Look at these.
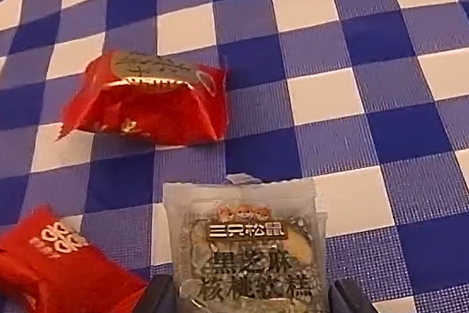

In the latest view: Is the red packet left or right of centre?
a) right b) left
b
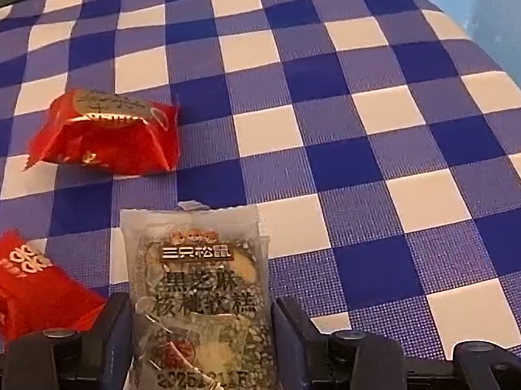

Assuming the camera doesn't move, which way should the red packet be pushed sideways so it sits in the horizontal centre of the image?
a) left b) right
b
